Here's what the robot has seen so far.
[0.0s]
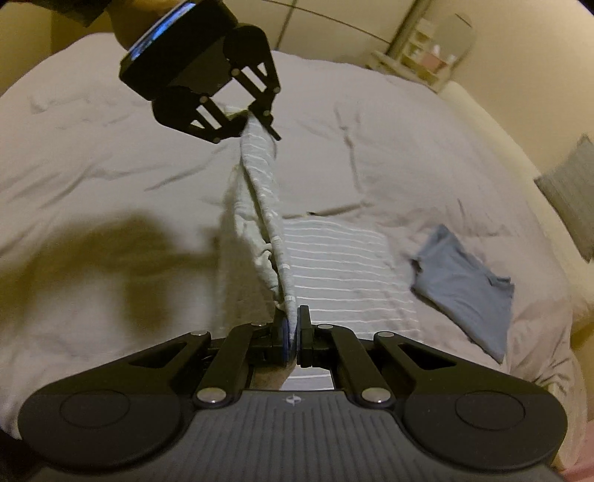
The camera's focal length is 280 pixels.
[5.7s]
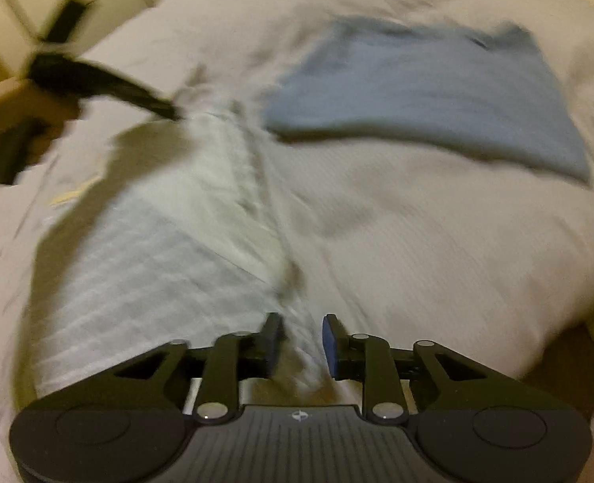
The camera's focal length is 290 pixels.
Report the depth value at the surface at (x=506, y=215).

16.7 cm or so.

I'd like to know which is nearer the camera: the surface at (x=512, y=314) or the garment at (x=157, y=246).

The closer one is the surface at (x=512, y=314).

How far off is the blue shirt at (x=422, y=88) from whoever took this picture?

Estimated at 21.7 cm.

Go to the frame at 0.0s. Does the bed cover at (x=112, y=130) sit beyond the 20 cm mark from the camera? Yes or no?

yes

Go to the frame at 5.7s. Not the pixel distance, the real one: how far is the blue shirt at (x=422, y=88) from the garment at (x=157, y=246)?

Roughly 26.0 cm.

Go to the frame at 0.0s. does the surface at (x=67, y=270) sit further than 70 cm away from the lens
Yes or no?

no

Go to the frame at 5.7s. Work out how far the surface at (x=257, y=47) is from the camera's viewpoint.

About 35.3 cm.

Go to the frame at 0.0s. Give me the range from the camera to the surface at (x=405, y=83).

It's about 109.6 cm away.

